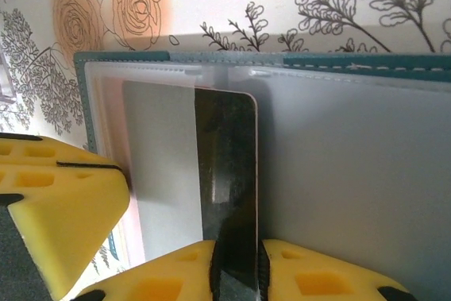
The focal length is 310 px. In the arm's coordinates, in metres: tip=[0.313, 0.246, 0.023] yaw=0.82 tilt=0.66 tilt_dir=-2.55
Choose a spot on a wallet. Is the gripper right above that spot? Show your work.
Wallet: pixel (376, 168)
Where the gripper would land: (241, 251)
Offset right in the picture ≈ 0.034 m
Offset up in the picture ≈ 0.034 m
Picture right, in the arm's axes = (cos(yaw), sin(yaw)) = (cos(0.82), sin(0.82)) = (0.682, 0.731)
Picture up, in the arm's axes = (-sin(yaw), cos(yaw)) = (-0.731, 0.682)
Move = offset right * picture right + offset up * picture up = 0.034 * (0.682, 0.731) + 0.034 * (-0.731, 0.682) = (-0.002, 0.048) m
Goal = tip + move = (0.313, 0.246) + (-0.002, 0.048) = (0.311, 0.294) m
Length of the move = sqrt((-0.002)^2 + 0.048^2) = 0.048 m
Lined up (within 0.02 m)? 0.048 >= 0.02, so no
